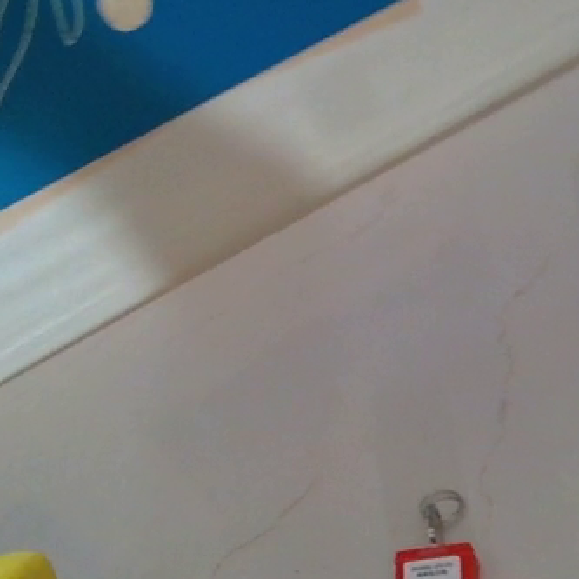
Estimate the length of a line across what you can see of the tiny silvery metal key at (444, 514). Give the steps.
True size ≈ 2.3 cm
Edge pixels: (422, 521), (462, 509)
Size in pixels = √((462 - 422)² + (521 - 509)²) = 42 px
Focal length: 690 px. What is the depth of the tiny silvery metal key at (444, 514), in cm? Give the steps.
Depth = focal length × true size / size in pixels = 690 × 2.3 / 42 = 37.8 cm
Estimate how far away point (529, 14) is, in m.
0.640
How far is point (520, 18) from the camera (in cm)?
63.9
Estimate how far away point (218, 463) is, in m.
0.441
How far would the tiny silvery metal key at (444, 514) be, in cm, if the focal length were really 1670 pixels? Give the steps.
Depth = focal length × true size / size in pixels = 1670 × 2.3 / 42 = 91.5 cm
